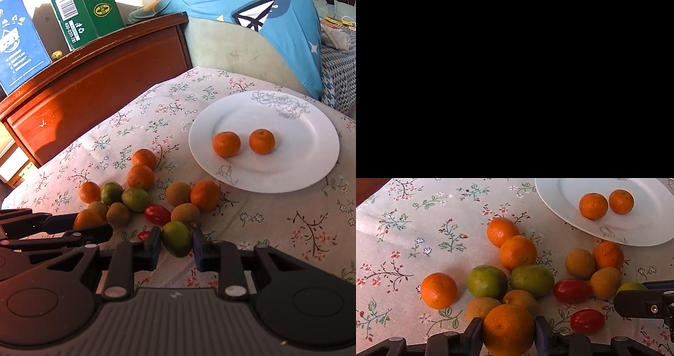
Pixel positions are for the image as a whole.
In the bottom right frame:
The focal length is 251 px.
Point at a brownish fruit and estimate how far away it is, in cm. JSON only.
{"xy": [479, 308], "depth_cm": 17.2}
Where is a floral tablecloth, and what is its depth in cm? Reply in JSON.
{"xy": [403, 219], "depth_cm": 27.5}
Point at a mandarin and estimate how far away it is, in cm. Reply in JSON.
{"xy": [508, 330], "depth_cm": 13.0}
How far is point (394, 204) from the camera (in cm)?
29.5
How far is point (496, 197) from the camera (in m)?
0.304
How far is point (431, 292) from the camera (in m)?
0.184
